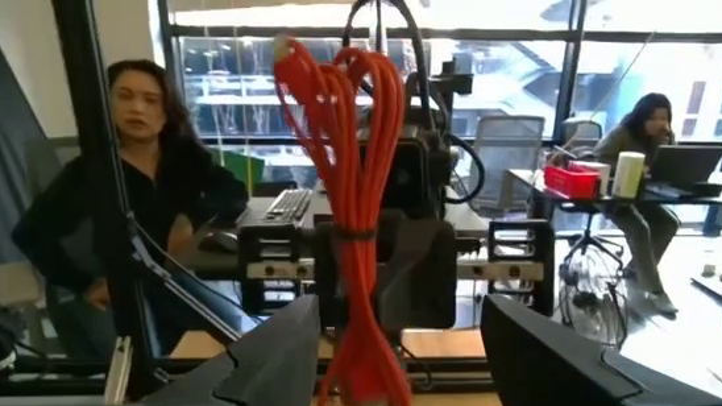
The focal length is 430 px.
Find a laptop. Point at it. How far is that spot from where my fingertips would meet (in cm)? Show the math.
Where the fingertips would meet: at (408, 310), depth ≈ 10.9 cm
Laptop: at (684, 164), depth ≈ 230.6 cm
Ahead = object depth - fingertip depth = 230.6 - 10.9 = 219.7 cm
Right of the fingertips ≈ 172.2 cm
Down from the fingertips ≈ -42.0 cm
Straight-line distance = sqrt(ahead^2 + right^2 + down^2) = sqrt(219.7^2 + 172.2^2 + (-42.0)^2) = 282.3 cm
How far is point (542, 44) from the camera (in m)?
3.256
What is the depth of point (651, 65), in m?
3.357
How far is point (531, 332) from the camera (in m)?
0.081
